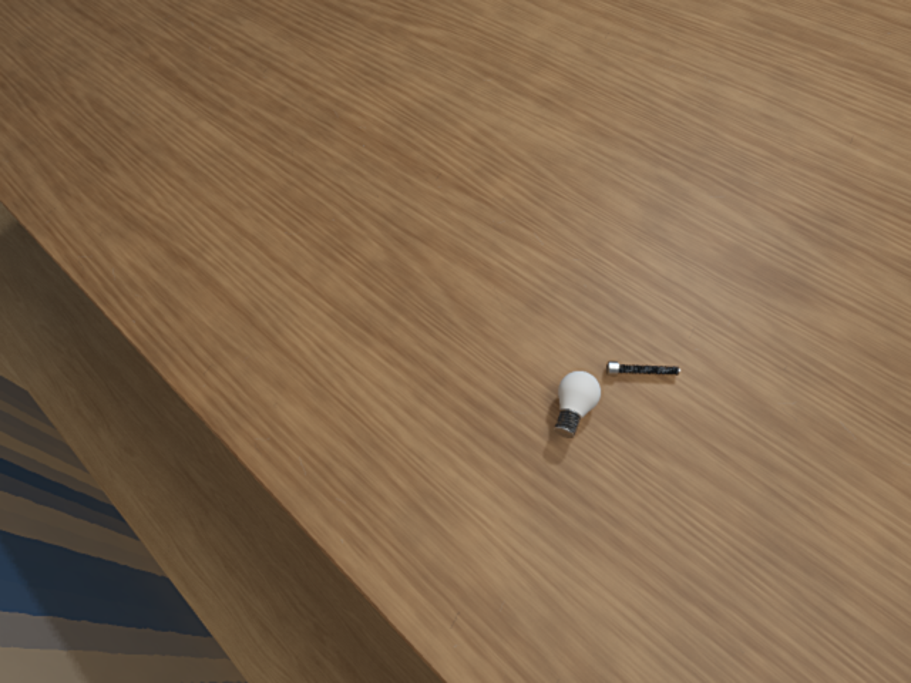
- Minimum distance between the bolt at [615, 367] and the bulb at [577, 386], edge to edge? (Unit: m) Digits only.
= 0.02
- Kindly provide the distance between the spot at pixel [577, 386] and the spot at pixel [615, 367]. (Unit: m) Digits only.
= 0.05
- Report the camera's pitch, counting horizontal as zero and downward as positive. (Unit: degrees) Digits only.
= 60
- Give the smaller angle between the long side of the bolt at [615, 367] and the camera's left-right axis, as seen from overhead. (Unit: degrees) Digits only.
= 5
